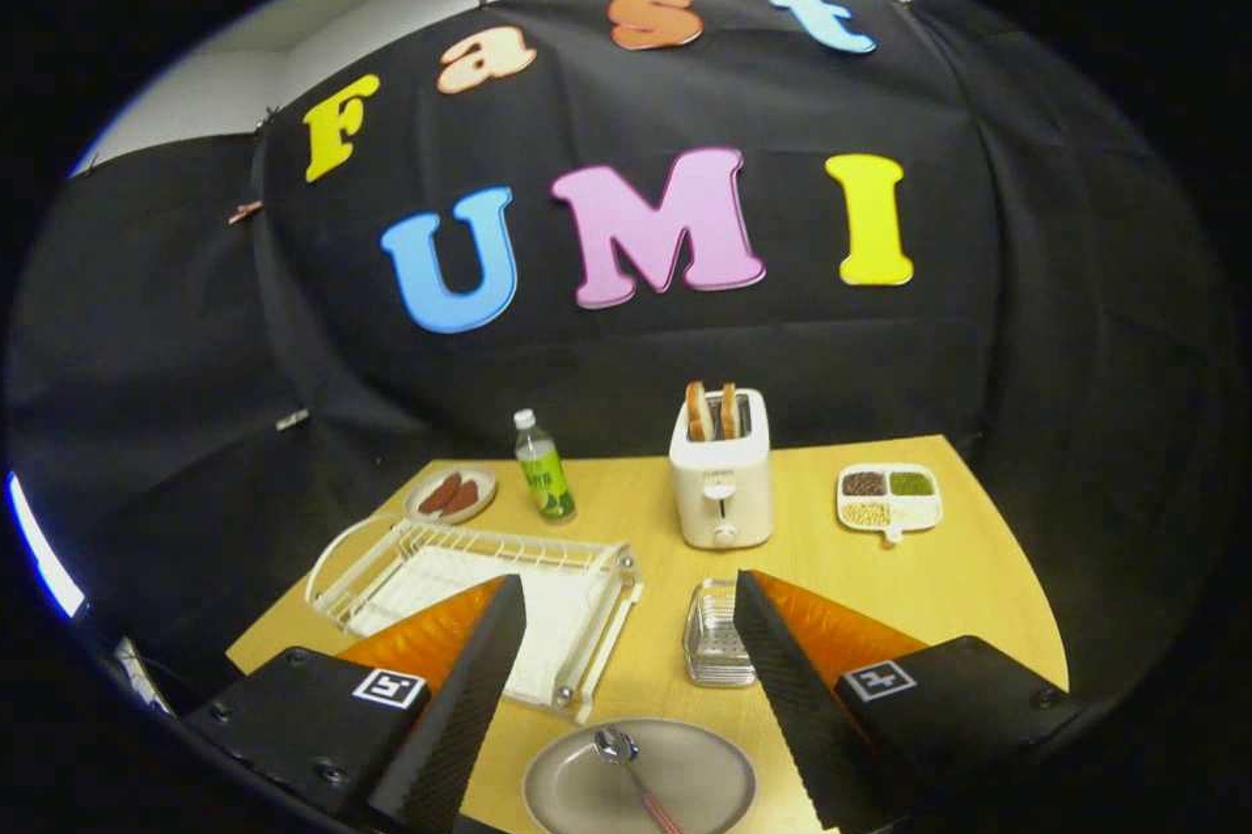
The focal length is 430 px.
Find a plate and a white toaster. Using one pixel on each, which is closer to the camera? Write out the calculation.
Plate: pixel (478, 474), depth ≈ 81.6 cm
White toaster: pixel (722, 468), depth ≈ 48.6 cm
Compare the depths: 48.6 < 81.6
Closer to the camera: white toaster
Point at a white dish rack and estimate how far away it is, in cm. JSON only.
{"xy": [426, 559], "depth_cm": 58.5}
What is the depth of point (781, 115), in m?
0.575
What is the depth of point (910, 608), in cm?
36.3
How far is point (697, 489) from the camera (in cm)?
50.4
